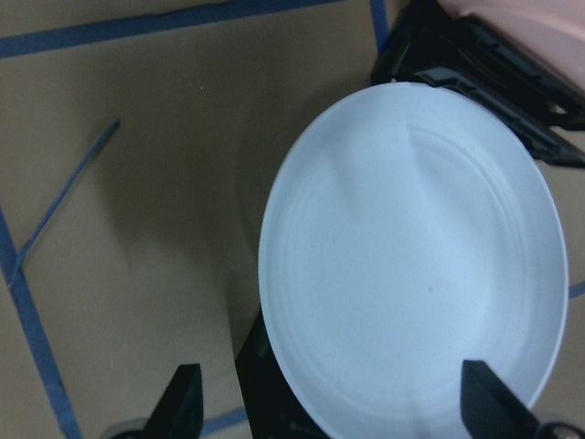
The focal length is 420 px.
> I wonder if the surface at (198, 114) is further away from the camera than the surface at (420, 350).
nope
> I wonder if the surface at (453, 313) is further away from the camera than the surface at (183, 184).
yep
> If you measured straight from the surface at (198, 114) to the surface at (453, 313) with a ruler, what would you get?
about 185 mm
> How far off is the surface at (143, 380) from whoever took this picture?
about 218 mm
> how far between the surface at (556, 68) and the surface at (183, 184)
about 213 mm
> Can you tell how far the surface at (556, 68) is from the camera?
about 235 mm
> Please report the distance between the lens and the surface at (367, 220).
about 233 mm
